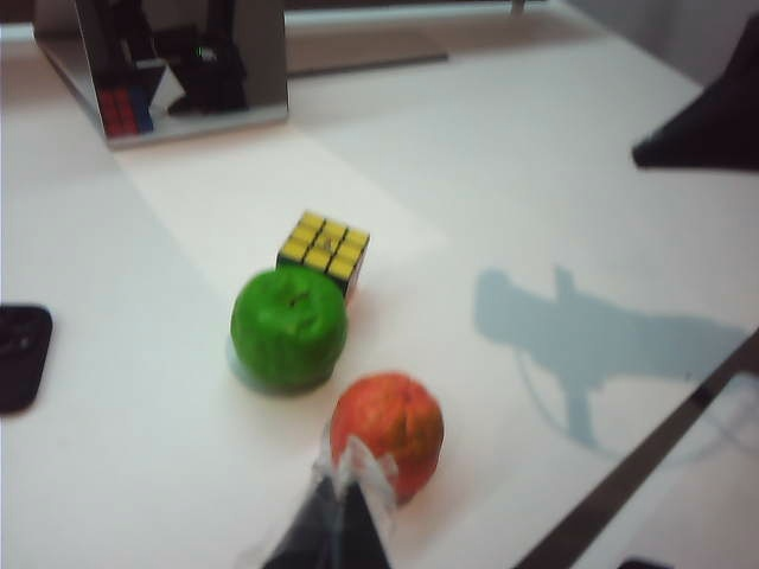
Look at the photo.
approach-axis distance from the jaw tips to the black phone near (25, 325): 23 centimeters.
lateral correction for the black phone near (25, 325): Left 23 centimeters.
measured fingertip distance to the fruit near (386, 409): 22 centimeters.
the green apple near (288, 331) camera depth: 34 centimeters.
the green apple near (288, 331) lateral offset from the fingertips: Left 6 centimeters.
